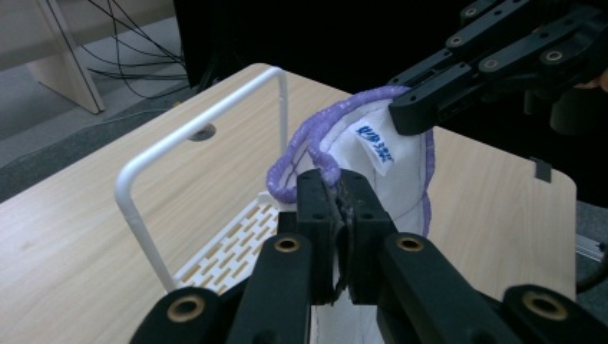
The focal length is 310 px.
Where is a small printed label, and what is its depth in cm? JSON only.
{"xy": [367, 135], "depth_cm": 13.8}
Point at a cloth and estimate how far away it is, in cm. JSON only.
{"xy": [347, 139], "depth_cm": 13.5}
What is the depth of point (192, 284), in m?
0.300
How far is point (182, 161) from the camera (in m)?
0.436
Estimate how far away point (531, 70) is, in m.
0.135
